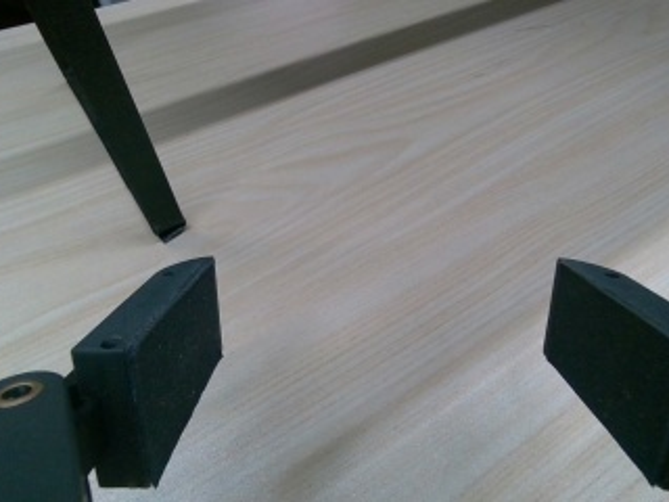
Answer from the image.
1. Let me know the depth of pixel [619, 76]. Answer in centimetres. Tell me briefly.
Somewhere near 34.9 cm.
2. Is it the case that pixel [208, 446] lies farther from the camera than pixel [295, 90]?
no
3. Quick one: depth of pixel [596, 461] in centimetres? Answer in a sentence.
That's 15.1 cm.
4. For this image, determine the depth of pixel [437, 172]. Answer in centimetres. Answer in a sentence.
It's 27.3 cm away.
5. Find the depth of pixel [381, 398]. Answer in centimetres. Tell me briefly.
About 17.3 cm from the camera.
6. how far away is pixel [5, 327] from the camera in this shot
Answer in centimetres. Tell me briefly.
20.6 cm or so.
